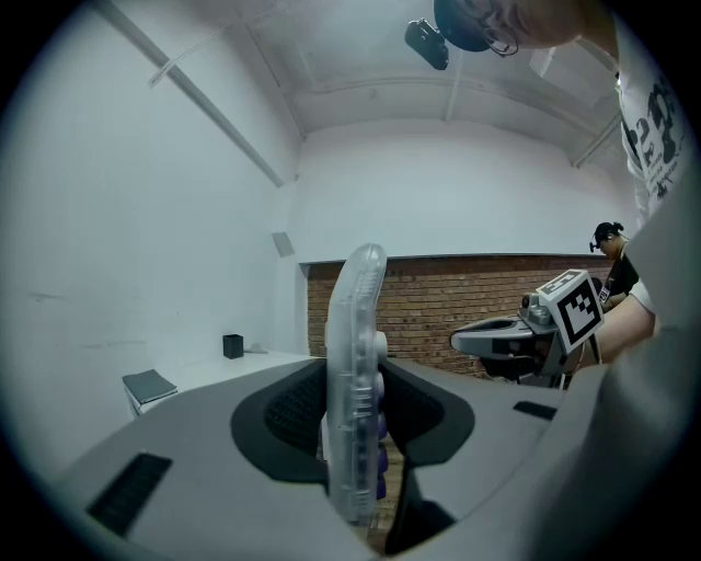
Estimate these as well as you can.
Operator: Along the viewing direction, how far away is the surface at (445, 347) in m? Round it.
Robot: Roughly 1.42 m.
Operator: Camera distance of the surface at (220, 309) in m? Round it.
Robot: Roughly 0.87 m.
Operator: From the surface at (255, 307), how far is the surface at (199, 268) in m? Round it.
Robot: Roughly 0.54 m.
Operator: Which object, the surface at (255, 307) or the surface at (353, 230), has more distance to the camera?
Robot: The surface at (353, 230).
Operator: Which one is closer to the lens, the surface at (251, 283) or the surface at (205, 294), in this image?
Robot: The surface at (205, 294).
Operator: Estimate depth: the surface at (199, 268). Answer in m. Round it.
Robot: Roughly 0.74 m.
